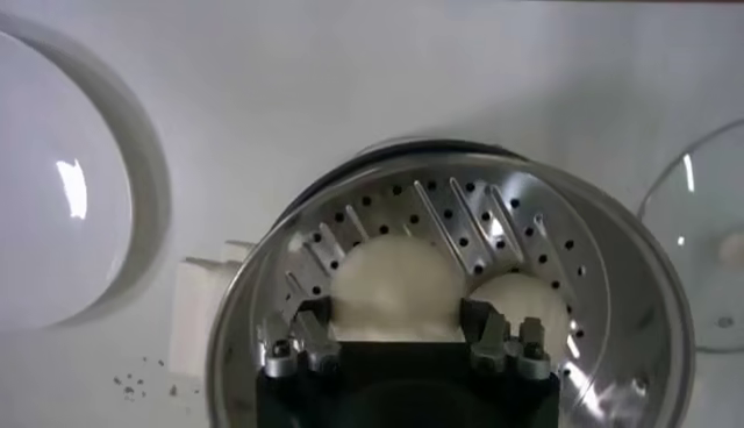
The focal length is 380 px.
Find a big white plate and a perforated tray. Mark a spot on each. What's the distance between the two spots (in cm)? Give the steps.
Big white plate: pixel (58, 208), depth ≈ 40.9 cm
Perforated tray: pixel (466, 208), depth ≈ 27.8 cm
Offset in the image plane ≈ 41.0 cm
Depth offset = 40.9 - 27.8 = 13.1 cm
Straight-line distance = sqrt(offset in the image plane^2 + depth offset^2) = sqrt(41.0^2 + 13.1^2) = 43.0 cm
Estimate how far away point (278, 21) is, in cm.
37.5
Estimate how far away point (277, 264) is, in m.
0.286
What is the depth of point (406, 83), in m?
0.392
